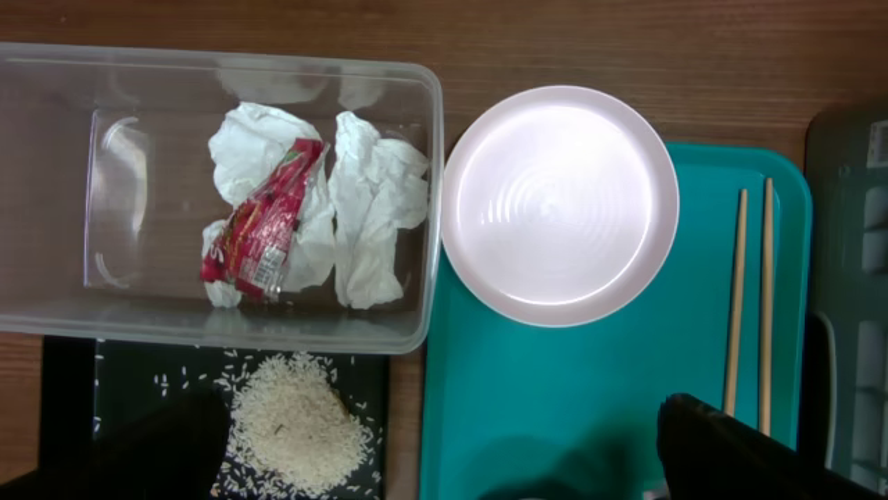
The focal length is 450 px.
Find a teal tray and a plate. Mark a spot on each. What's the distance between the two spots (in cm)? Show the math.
Teal tray: at (544, 396), depth: about 38.0 cm
Plate: at (559, 214), depth: about 37.2 cm
Difference in the image plane: about 15.3 cm
Depth difference = 38.0 - 37.2 = 0.8 cm
Straight-line distance = sqrt(difference in the image plane^2 + depth difference^2) = sqrt(15.3^2 + 0.8^2) = 15.3 cm
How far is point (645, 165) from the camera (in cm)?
35.6
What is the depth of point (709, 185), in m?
0.376
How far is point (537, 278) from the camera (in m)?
0.373
